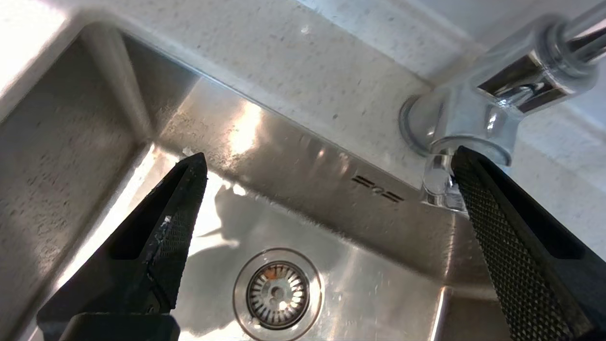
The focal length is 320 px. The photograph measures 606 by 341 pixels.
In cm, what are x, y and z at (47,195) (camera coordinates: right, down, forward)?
(-19.6, 1.9, 23.7)

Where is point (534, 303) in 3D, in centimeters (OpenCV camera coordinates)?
(5.5, 3.2, 7.4)

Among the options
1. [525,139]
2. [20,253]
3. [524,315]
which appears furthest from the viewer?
[525,139]

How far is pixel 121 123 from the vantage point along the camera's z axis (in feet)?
0.951

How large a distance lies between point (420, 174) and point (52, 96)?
0.898 feet

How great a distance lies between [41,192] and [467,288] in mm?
520

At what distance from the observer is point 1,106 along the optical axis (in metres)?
0.179

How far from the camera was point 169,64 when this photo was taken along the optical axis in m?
0.235

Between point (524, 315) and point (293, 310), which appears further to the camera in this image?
point (293, 310)

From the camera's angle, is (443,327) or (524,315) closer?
(524,315)

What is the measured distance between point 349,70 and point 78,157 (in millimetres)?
233

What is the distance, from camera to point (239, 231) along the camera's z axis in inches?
16.72

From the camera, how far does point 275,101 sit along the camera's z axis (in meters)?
0.241

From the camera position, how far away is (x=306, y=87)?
24.7 cm

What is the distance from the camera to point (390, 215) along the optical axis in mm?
340

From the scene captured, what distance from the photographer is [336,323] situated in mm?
435

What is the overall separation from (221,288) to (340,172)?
232 mm

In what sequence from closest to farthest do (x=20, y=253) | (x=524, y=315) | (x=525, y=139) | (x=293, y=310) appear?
(x=524, y=315), (x=20, y=253), (x=525, y=139), (x=293, y=310)

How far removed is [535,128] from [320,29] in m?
0.222

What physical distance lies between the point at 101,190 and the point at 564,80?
1.270ft

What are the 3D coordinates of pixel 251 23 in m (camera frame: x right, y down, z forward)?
(-0.040, -0.113, 0.244)

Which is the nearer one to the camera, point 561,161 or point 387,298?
point 561,161

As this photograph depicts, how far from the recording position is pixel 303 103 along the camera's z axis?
0.245 metres
